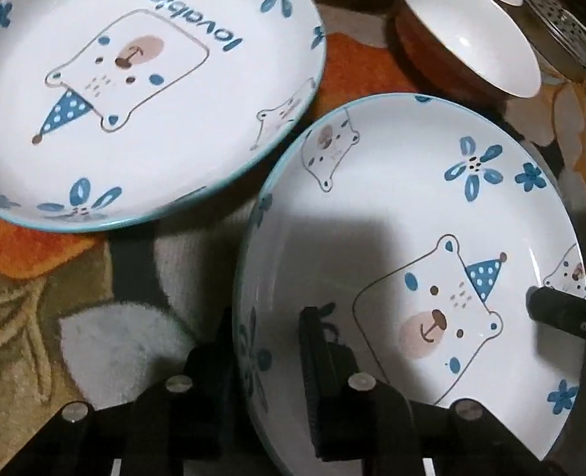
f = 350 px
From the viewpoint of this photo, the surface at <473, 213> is 0.165 m away.
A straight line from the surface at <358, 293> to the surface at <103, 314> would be 0.105 m long.
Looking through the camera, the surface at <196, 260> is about 0.140 m away.
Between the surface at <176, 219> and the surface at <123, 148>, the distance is 0.040 m.
